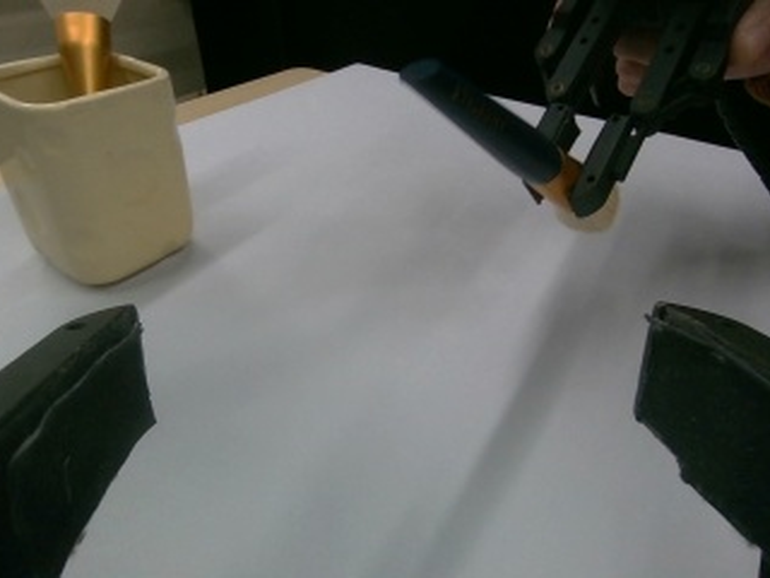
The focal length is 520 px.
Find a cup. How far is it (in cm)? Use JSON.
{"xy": [85, 169], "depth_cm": 25.7}
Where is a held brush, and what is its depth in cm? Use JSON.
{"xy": [484, 119], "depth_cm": 16.3}
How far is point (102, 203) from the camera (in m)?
0.272
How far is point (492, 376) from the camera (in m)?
0.259
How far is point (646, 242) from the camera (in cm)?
36.0
